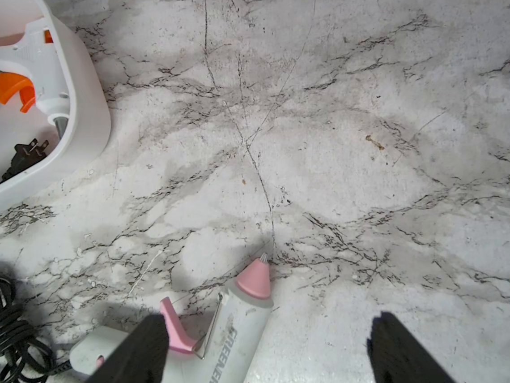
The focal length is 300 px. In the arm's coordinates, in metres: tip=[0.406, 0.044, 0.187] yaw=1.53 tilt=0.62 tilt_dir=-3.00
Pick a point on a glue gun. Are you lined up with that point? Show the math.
Glue gun: at (206, 369)
Going straight down, the gripper lands at: (296, 256)
Offset right in the image ≈ -0.067 m
Offset up in the image ≈ -0.076 m
Image right, in the arm's axes = (cos(yaw), sin(yaw)) = (cos(1.53), sin(1.53)) = (0.041, 0.999)
Image up, in the arm's axes = (-sin(yaw), cos(yaw)) = (-0.999, 0.041)
Move = offset right × image right + offset up × image up = -0.067 × (0.041, 0.999) + (-0.076) × (-0.999, 0.041) = (0.073, -0.070) m
Target = tip + move = (0.406, 0.044) + (0.073, -0.070) = (0.479, -0.026) m
Length of the move = √(0.073² + (-0.070)²) = 0.101 m
Lined up (within 0.02 m)? 0.101 ≥ 0.02, so no
